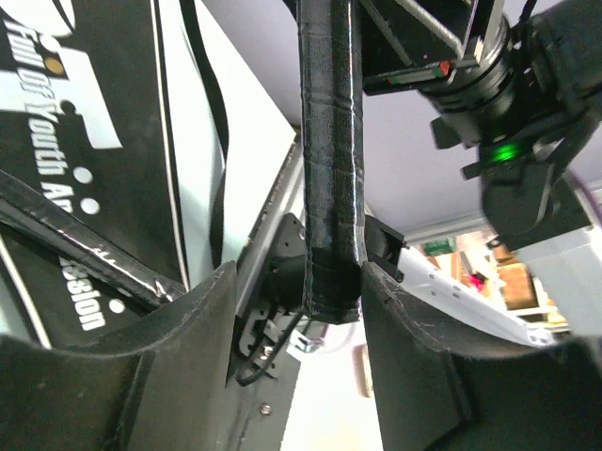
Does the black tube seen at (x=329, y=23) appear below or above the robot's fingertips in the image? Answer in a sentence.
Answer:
The black tube seen at (x=329, y=23) appears above the robot's fingertips in the image.
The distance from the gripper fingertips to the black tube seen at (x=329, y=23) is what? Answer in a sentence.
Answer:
The separation between the fingertips and the black tube seen at (x=329, y=23) measures 0.10 m.
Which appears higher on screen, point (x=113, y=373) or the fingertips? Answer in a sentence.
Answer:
In the shot, the fingertips appear higher than point (x=113, y=373).
